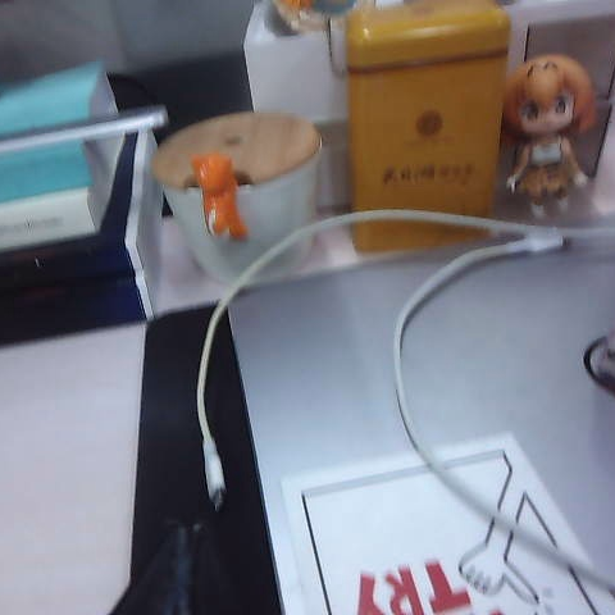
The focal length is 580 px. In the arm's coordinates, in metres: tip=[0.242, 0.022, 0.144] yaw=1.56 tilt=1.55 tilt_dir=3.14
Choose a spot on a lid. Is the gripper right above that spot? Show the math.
Lid: pixel (267, 146)
Going straight down, the gripper lands: below the picture
Gap right in the picture ≈ 0.009 m
Gap up in the picture ≈ 0.292 m
Picture right, in the arm's axes = (cos(yaw), sin(yaw)) = (cos(1.56), sin(1.56)) = (0.011, 1.000)
Picture up, in the arm's axes = (-sin(yaw), cos(yaw)) = (-1.000, 0.011)
Move = gap right × picture right + gap up × picture up = 0.009 × (0.011, 1.000) + 0.292 × (-1.000, 0.011) = (-0.292, 0.012) m
Goal = tip + move = (0.242, 0.022) + (-0.292, 0.012) = (-0.050, 0.034) m
Distance to move = √((-0.292)² + 0.012²) = 0.292 m
Lined up (within 0.02 m)? 0.292 ≥ 0.02, so no
